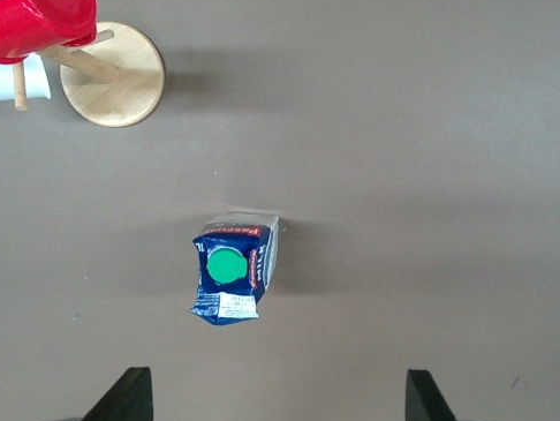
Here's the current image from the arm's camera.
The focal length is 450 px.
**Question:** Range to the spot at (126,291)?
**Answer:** Seen from the camera, the spot at (126,291) lies at a depth of 61.4 centimeters.

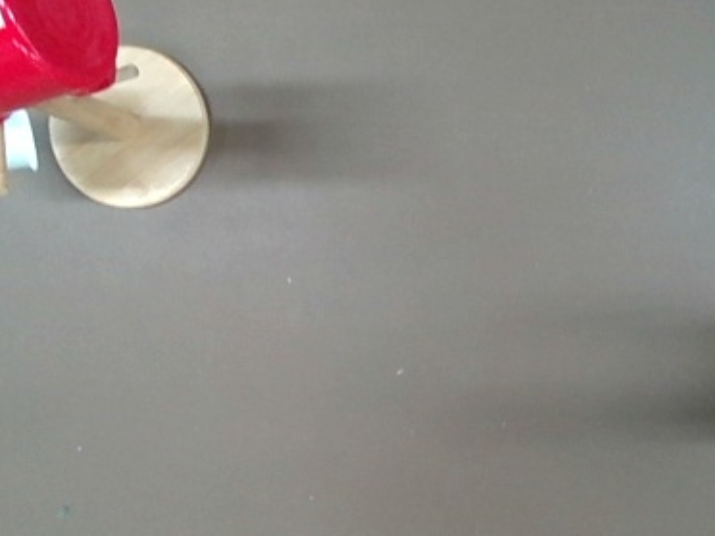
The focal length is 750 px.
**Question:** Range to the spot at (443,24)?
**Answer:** Seen from the camera, the spot at (443,24) lies at a depth of 58.6 centimeters.

